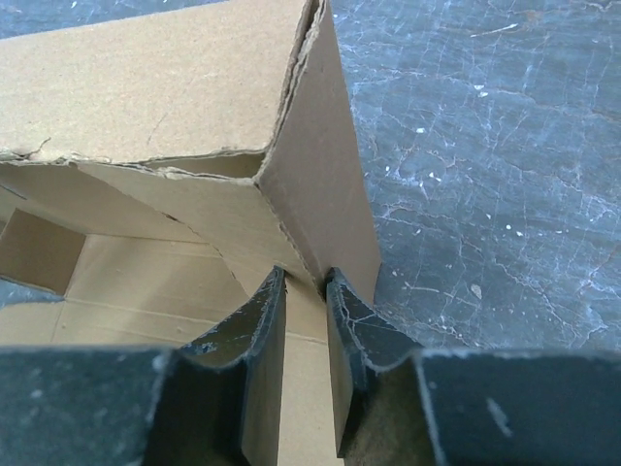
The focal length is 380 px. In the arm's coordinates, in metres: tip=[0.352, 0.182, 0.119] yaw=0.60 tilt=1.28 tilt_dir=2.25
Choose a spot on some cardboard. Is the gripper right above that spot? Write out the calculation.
Cardboard: at (179, 160)
Spot straight below the gripper: (305, 277)
Offset right in the image ≈ -0.013 m
Offset up in the image ≈ 0.011 m
Image right, in the arm's axes = (cos(yaw), sin(yaw)) = (cos(0.60), sin(0.60)) = (0.825, 0.565)
Image up, in the arm's axes = (-sin(yaw), cos(yaw)) = (-0.565, 0.825)
Move = offset right · image right + offset up · image up = -0.013 · (0.825, 0.565) + 0.011 · (-0.565, 0.825) = (-0.017, 0.002) m
Goal = tip + move = (0.352, 0.182) + (-0.017, 0.002) = (0.335, 0.184) m
Length of the move = √((-0.017)² + 0.002²) = 0.017 m
Lined up (within 0.02 m)? 0.017 < 0.02, so yes
